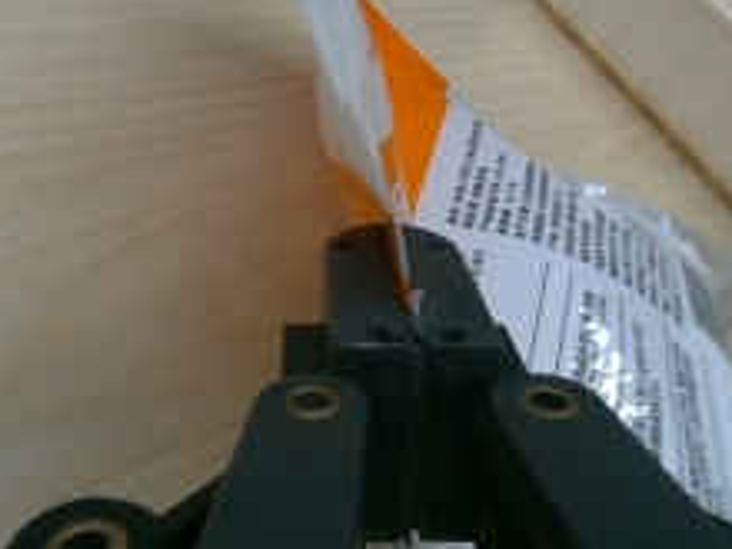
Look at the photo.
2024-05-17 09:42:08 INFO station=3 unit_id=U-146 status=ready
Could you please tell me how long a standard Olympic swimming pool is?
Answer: A standard Olympic swimming pool is 50 metres long.
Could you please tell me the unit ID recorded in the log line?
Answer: The unit ID recorded is U-146.
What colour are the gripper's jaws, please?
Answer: The gripper's jaws are black.
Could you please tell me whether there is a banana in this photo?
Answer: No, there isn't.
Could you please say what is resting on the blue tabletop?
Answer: The surface is actually light wood-coloured, with a packet on it.
How far are the surface at <647, 257> and the packet @ <553, 287> from each other?
Answer: 4.0 cm.
